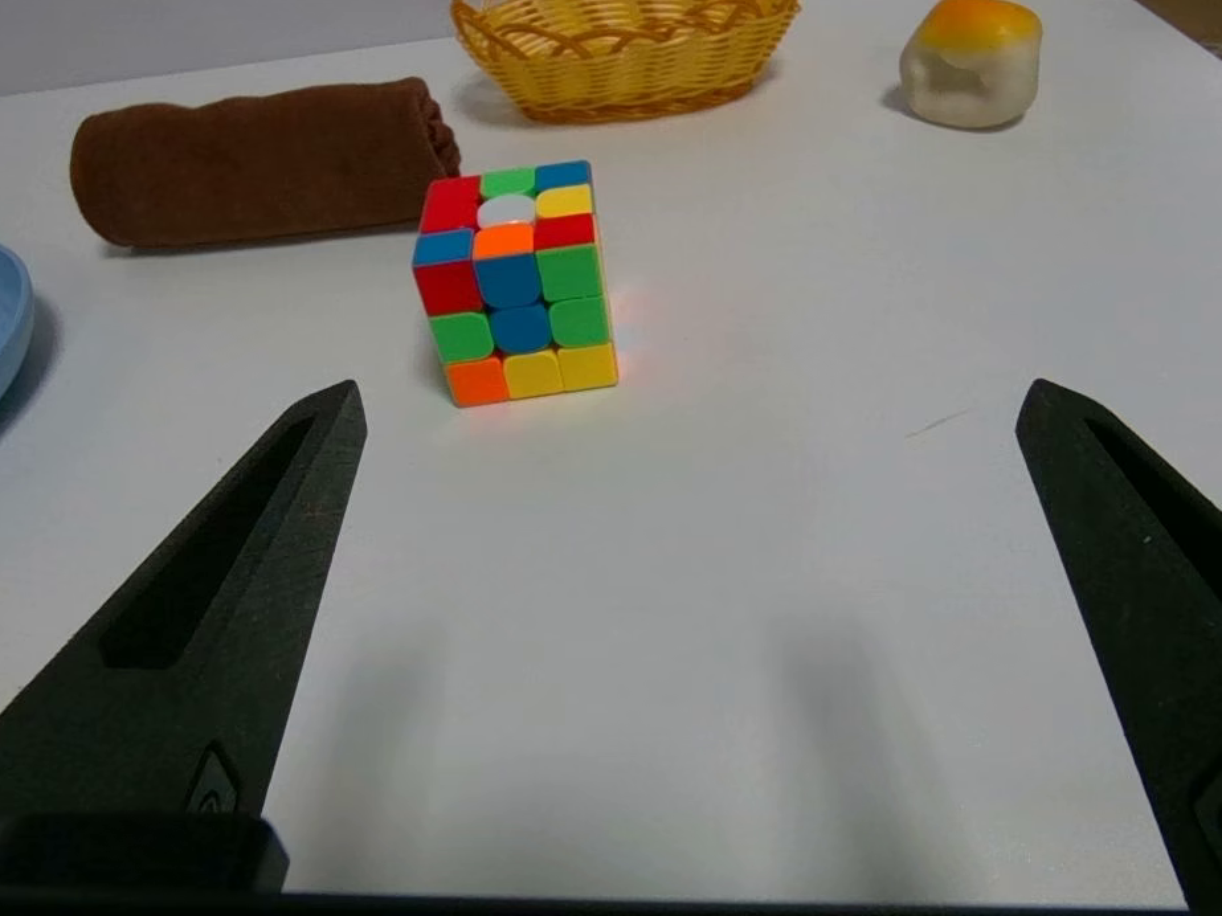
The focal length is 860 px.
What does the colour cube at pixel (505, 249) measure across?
roughly 56 millimeters

